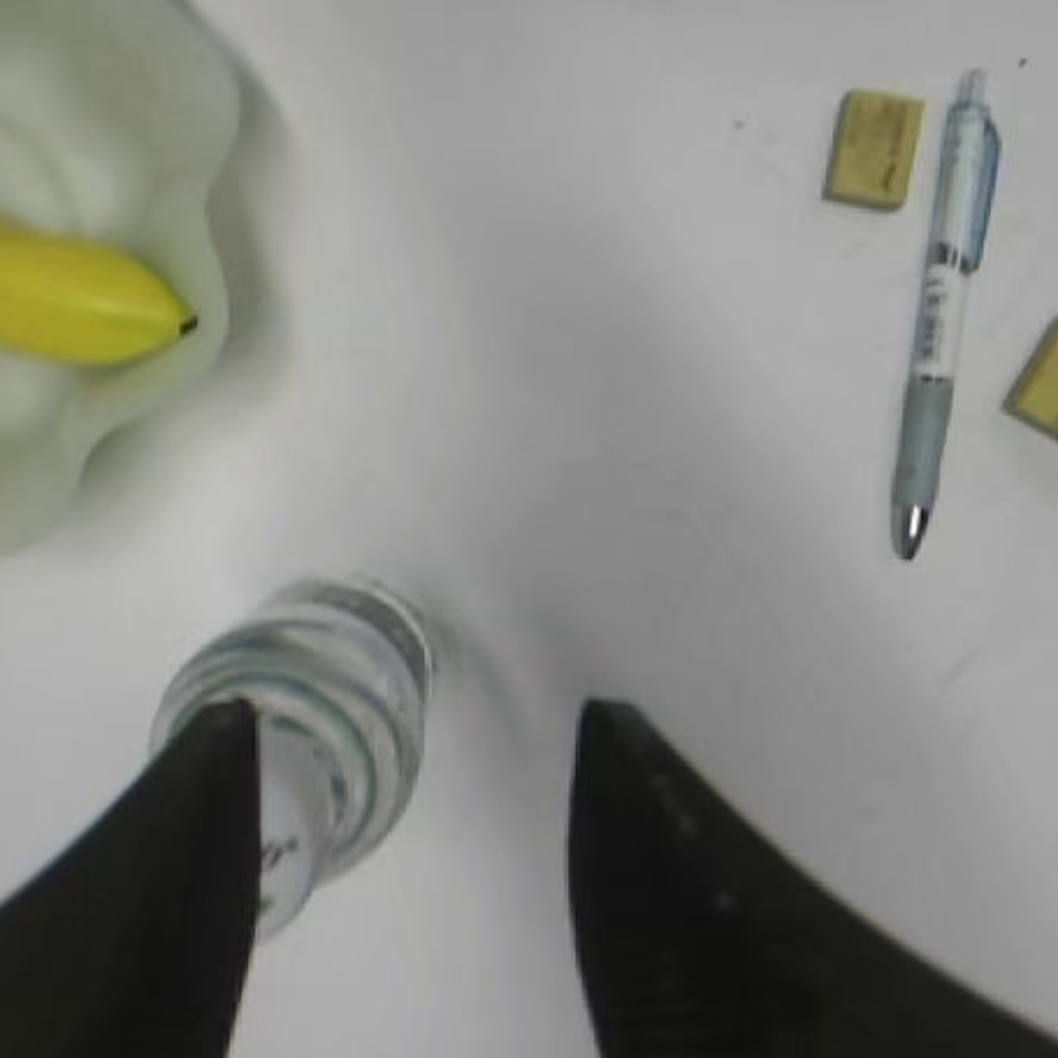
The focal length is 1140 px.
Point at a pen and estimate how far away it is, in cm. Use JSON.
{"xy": [938, 312], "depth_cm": 33.8}
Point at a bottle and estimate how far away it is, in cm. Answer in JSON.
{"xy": [307, 715], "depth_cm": 21.5}
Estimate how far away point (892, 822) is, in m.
0.341
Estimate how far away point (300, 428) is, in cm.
35.0
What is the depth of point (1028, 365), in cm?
33.7
